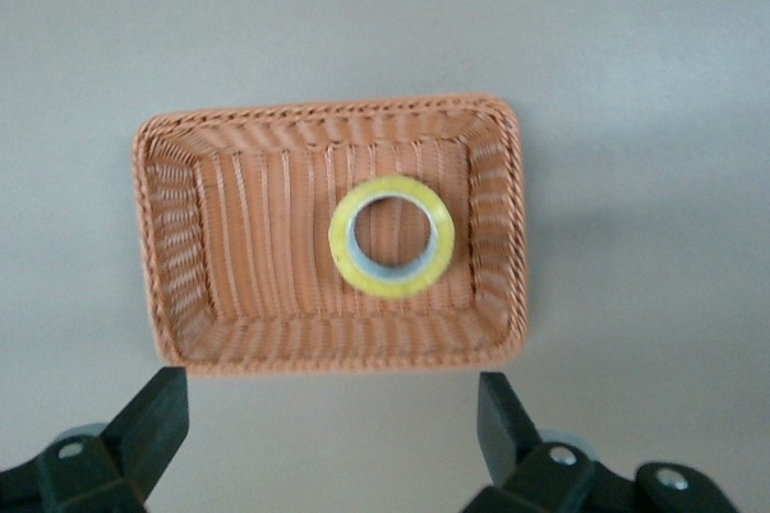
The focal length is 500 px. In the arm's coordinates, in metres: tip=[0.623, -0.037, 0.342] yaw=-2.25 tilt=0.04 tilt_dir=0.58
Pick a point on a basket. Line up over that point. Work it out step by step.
Basket: pixel (240, 188)
Spot straight below the gripper: (368, 248)
Error right in the picture ≈ -0.127 m
Error up in the picture ≈ 0.062 m
Picture right, in the arm's axes = (cos(yaw), sin(yaw)) = (cos(-2.25), sin(-2.25)) = (-0.628, -0.778)
Picture up, in the arm's axes = (-sin(yaw), cos(yaw)) = (0.778, -0.628)
Move = error right · picture right + error up · picture up = -0.127 · (-0.628, -0.778) + 0.062 · (0.778, -0.628) = (0.128, 0.060) m
Goal = tip + move = (0.623, -0.037) + (0.128, 0.060) = (0.751, 0.023) m
Length of the move = √(0.128² + 0.060²) = 0.141 m
Lined up before the move (within 0.02 m)? 0.141 ≥ 0.02, so no
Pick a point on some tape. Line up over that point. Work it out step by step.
Tape: pixel (370, 277)
Spot straight below the gripper: (368, 248)
Error right in the picture ≈ 0.004 m
Error up in the picture ≈ -0.020 m
Picture right, in the arm's axes = (cos(yaw), sin(yaw)) = (cos(-2.25), sin(-2.25)) = (-0.628, -0.778)
Picture up, in the arm's axes = (-sin(yaw), cos(yaw)) = (0.778, -0.628)
Move = error right · picture right + error up · picture up = 0.004 · (-0.628, -0.778) + (-0.020) · (0.778, -0.628) = (-0.018, 0.009) m
Goal = tip + move = (0.623, -0.037) + (-0.018, 0.009) = (0.605, -0.028) m
Length of the move = √((-0.018)² + 0.009²) = 0.02012 m
Lined up before the move (within 0.02 m)? 0.02012 ≥ 0.02, so no
